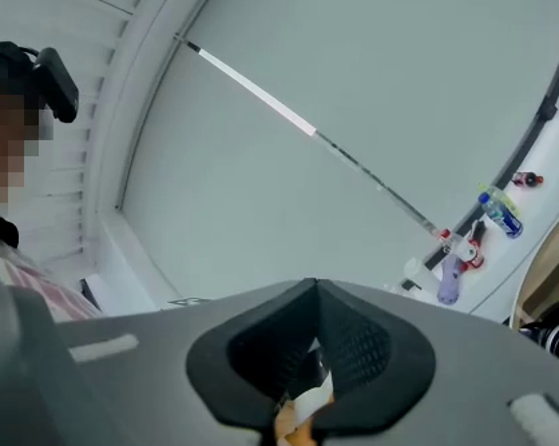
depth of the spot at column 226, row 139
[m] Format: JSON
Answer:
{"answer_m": 1.085}
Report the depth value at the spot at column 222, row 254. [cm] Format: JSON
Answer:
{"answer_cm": 134.6}
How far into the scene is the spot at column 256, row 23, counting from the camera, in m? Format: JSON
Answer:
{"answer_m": 0.806}
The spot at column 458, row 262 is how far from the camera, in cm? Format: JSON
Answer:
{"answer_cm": 62.9}
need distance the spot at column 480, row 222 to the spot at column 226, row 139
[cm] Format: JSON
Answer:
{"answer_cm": 133.8}
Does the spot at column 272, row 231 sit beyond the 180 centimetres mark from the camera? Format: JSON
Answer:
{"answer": false}
